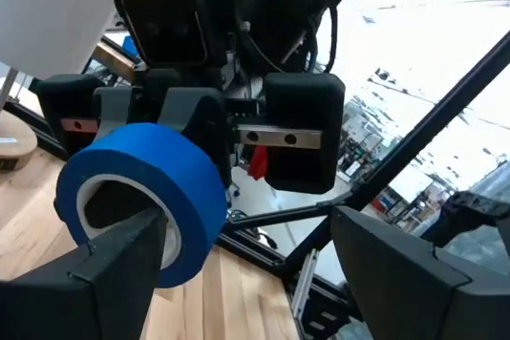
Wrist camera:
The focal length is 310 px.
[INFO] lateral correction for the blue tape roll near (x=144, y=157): Left
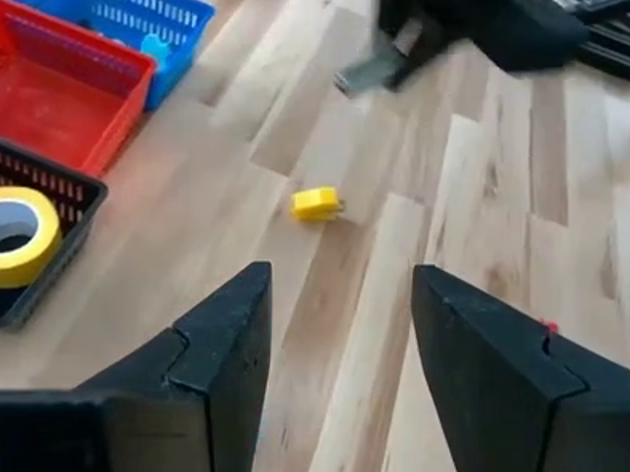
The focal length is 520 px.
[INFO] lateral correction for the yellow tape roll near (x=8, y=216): Left
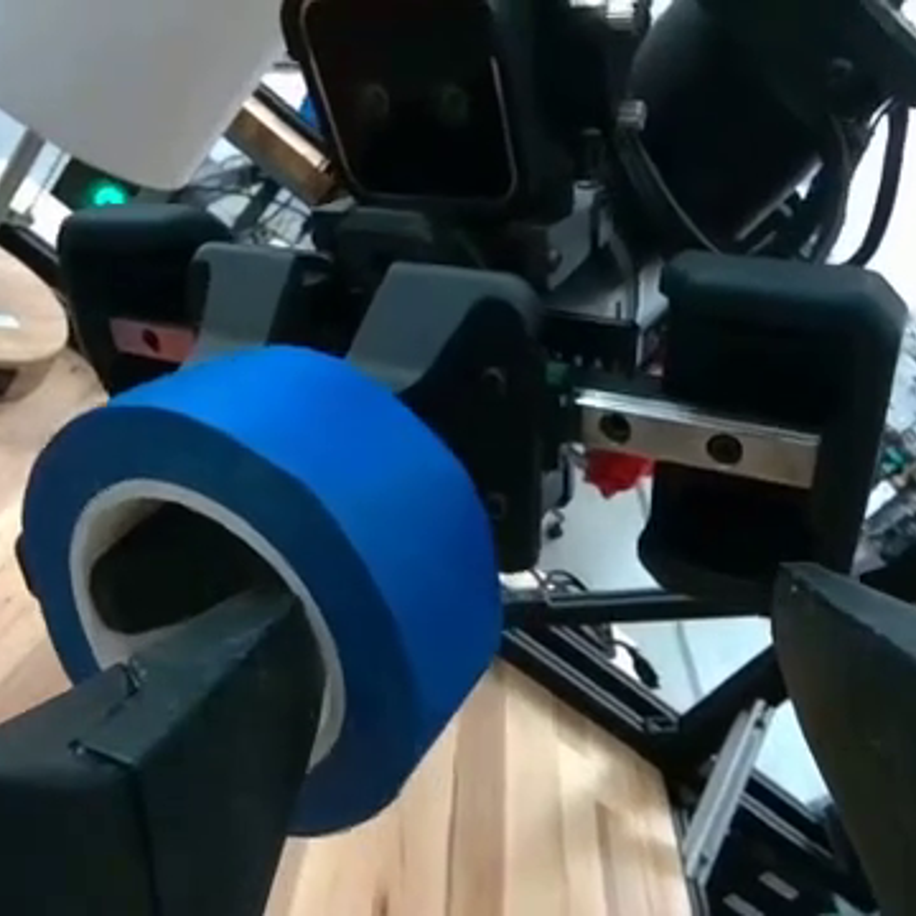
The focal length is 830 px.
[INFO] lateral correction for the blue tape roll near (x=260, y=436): Left
